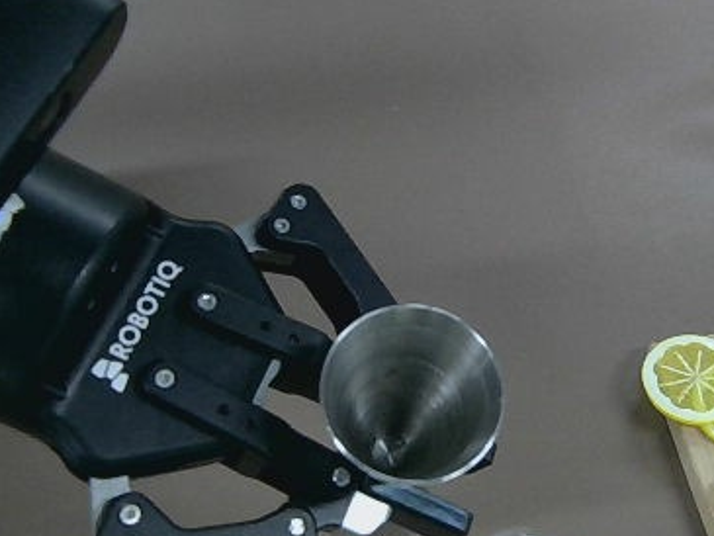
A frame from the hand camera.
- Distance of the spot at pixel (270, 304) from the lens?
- The spot at pixel (270, 304) sits about 277 millimetres away.
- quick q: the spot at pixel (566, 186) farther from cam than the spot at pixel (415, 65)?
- no
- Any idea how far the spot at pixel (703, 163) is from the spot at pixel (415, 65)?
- roughly 236 millimetres
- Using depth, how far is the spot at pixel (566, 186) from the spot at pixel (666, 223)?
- The distance is about 74 millimetres.
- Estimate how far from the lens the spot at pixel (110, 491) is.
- Roughly 253 millimetres.
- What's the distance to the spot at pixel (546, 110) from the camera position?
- It's 671 millimetres away.
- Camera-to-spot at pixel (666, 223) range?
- Maybe 592 millimetres.
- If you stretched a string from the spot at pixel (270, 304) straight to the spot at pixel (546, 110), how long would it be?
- My estimate is 448 millimetres.
